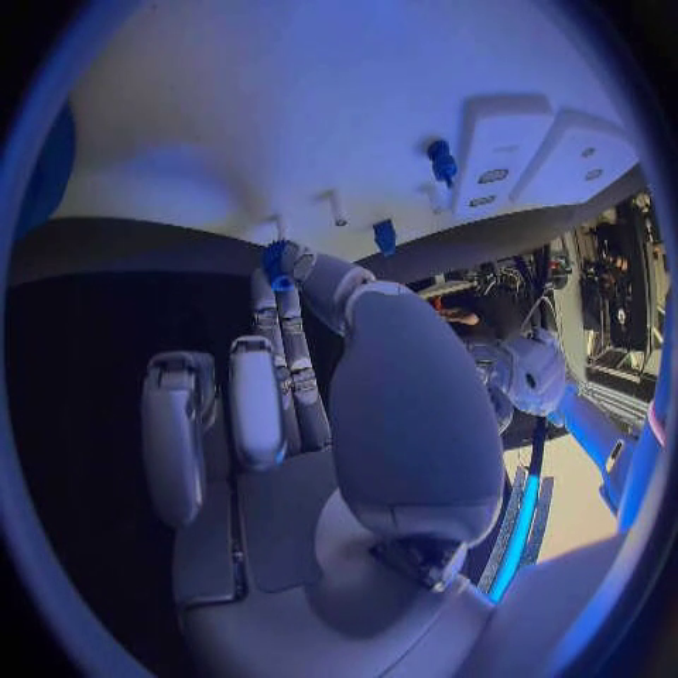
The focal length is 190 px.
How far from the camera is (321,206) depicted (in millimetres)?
124

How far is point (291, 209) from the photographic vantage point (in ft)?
0.390

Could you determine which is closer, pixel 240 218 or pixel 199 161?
pixel 199 161

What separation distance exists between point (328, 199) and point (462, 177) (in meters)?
0.095

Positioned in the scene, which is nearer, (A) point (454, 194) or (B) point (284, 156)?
(B) point (284, 156)

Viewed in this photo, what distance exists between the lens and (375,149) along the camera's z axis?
0.080m

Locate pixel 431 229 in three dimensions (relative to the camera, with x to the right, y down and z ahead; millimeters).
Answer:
(115, -102, 193)

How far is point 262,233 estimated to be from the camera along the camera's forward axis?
0.136 m

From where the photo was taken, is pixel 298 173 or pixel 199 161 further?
pixel 298 173

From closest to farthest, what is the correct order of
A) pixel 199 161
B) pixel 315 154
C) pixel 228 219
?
pixel 199 161 → pixel 315 154 → pixel 228 219

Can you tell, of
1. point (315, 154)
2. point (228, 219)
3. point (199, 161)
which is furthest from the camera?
point (228, 219)

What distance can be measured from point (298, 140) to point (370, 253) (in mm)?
189

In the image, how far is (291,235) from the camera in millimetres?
152

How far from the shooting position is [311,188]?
103mm

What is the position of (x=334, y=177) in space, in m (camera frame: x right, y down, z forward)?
(0.000, -0.076, 0.097)

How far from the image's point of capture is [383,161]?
9.0 centimetres

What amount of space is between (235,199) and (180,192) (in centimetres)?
3.2

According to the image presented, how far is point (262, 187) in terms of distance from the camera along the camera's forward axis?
9.0cm

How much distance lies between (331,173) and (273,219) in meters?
0.052

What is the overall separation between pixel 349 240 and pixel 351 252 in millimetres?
33

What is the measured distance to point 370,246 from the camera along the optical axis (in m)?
0.219

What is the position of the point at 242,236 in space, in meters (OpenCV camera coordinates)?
(-0.072, -0.064, 0.131)

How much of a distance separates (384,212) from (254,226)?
0.106 metres
